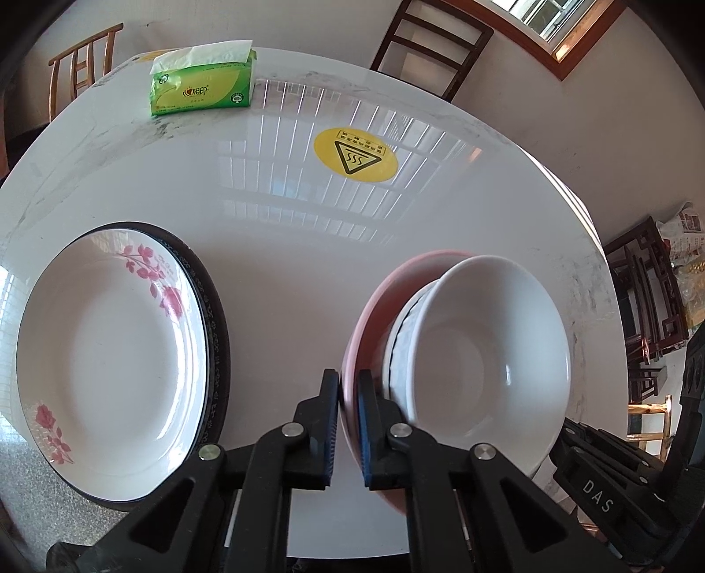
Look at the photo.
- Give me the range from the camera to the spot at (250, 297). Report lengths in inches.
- Approx. 7.2 in.
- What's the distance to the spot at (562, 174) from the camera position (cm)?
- Approx. 100.2 cm.
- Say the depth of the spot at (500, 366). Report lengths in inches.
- Approx. 6.1 in.
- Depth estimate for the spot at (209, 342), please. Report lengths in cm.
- Approx. 12.6 cm.
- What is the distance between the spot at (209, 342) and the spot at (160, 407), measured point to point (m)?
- Approx. 0.063 m.
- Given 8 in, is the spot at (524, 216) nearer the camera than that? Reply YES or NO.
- NO.
